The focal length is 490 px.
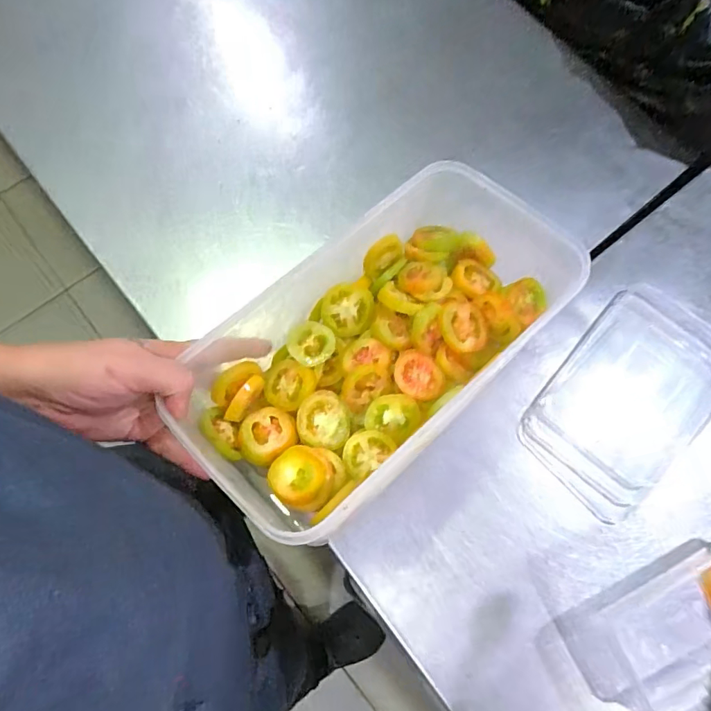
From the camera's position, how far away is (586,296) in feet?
1.634

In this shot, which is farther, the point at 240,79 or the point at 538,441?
the point at 240,79

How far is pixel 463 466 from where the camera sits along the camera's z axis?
1.502 feet

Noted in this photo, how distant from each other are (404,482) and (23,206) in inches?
68.19

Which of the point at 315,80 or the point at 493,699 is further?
the point at 315,80

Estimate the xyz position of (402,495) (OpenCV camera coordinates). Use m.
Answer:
(0.043, 0.128, 0.454)

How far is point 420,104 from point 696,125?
31.7 cm

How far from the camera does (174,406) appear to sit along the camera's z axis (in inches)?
13.15

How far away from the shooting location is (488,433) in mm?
459

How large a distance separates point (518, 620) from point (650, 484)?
0.170m

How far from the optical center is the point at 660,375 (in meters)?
0.475

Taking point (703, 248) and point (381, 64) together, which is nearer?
point (703, 248)

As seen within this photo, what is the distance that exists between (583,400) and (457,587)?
20.7cm

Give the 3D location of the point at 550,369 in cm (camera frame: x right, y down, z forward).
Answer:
(18.9, 1.4, 47.6)

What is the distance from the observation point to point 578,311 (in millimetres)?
493

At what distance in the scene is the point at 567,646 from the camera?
408 mm

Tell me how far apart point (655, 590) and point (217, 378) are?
1.341 feet

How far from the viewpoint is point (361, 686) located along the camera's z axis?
122.9cm

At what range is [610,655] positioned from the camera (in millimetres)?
406

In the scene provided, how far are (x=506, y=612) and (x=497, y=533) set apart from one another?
0.063m

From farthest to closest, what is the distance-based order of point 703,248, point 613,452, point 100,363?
point 703,248
point 613,452
point 100,363

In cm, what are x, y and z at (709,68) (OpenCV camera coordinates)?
(37.8, -30.7, 51.9)

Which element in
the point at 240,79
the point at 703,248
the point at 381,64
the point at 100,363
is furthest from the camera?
the point at 240,79
